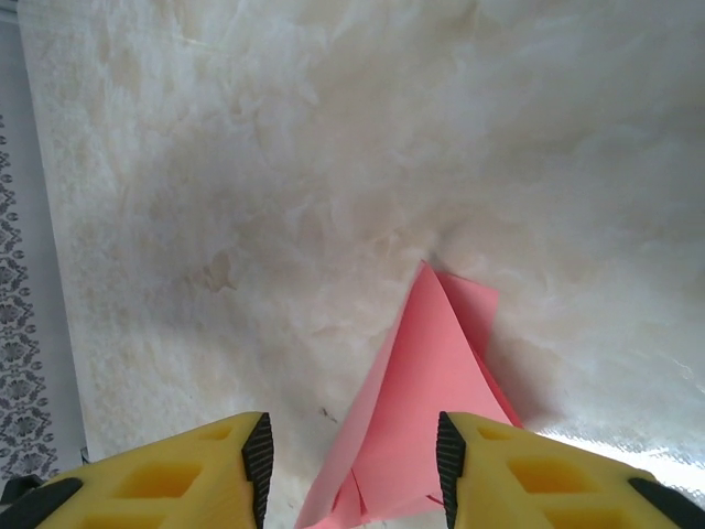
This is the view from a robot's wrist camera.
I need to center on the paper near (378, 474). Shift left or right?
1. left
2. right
2. right
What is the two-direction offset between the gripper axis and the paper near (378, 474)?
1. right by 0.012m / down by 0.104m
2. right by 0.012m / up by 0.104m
1. right by 0.012m / down by 0.104m
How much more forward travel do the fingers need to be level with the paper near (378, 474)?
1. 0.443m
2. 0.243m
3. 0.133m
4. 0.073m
4. 0.073m
